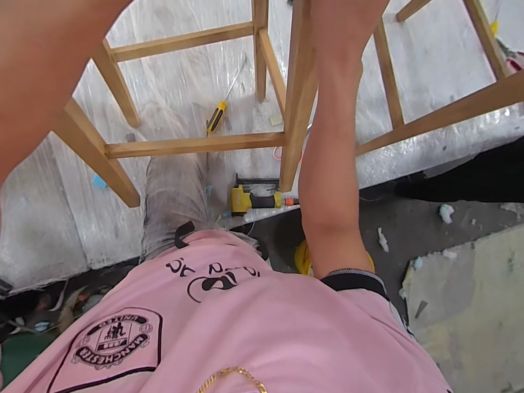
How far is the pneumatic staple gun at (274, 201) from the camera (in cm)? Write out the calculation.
Edges: (230, 203), (298, 199)
Real span ≈ 23.0 cm
Apparent span = √((298 − 230)² + (203 − 199)²) = 68 px
Focal length ≈ 250 px
Distance = focal length × real span / apparent span = 250 × 23.0 / 68 = 84.6 cm
